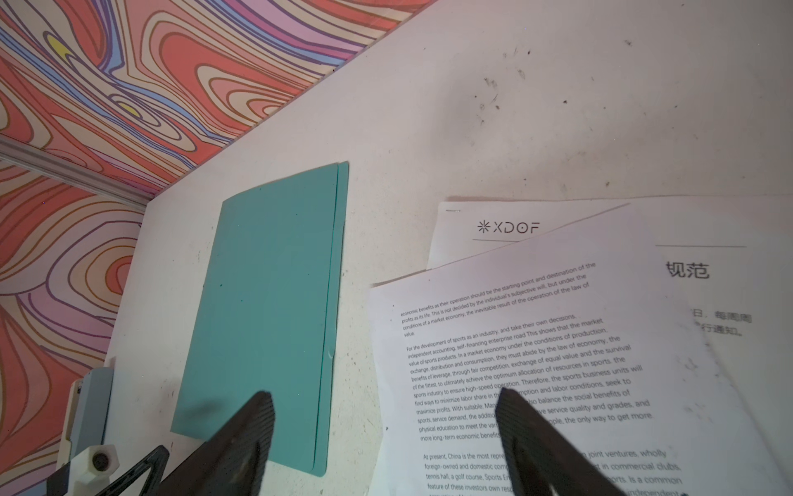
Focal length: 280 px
Input: how far is the hand from the teal folder at the finger tips
Round it.
Output: 28 cm
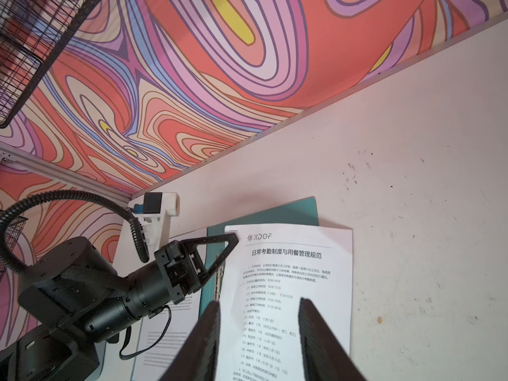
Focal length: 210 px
Input: how far is the hand from the teal folder at the finger tips
Round it.
Output: 33 cm
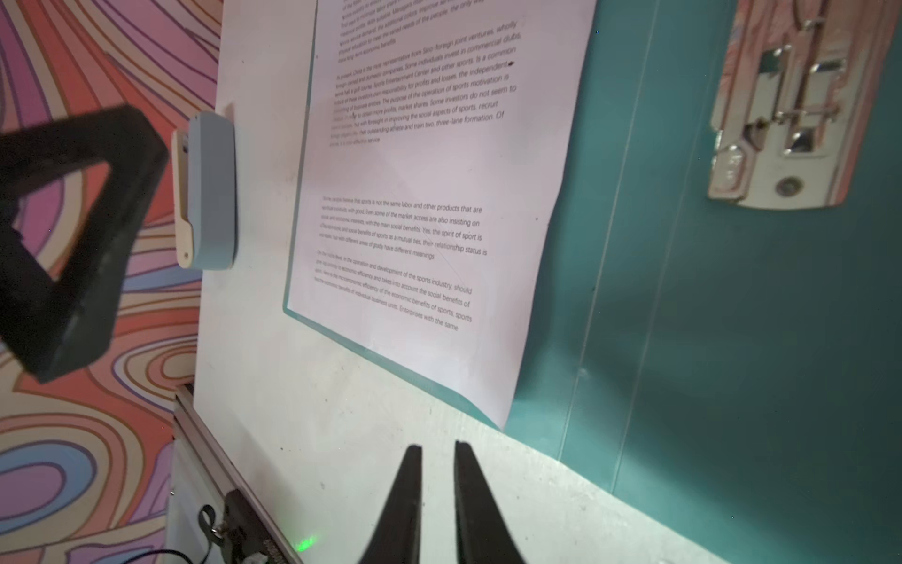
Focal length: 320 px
Input: how far is the hand from the metal clip at pixel column 806, row 51 at the finger tips
Round it.
Output: 16 cm
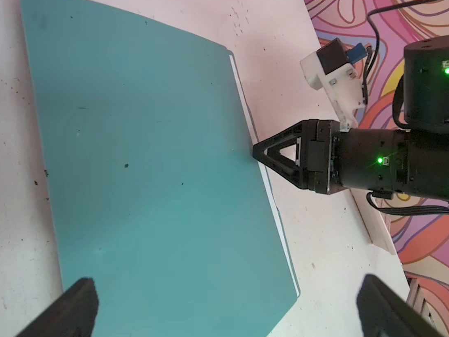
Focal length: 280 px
Input: how far is the hand from the teal folder at the finger tips
Round it.
Output: 15 cm
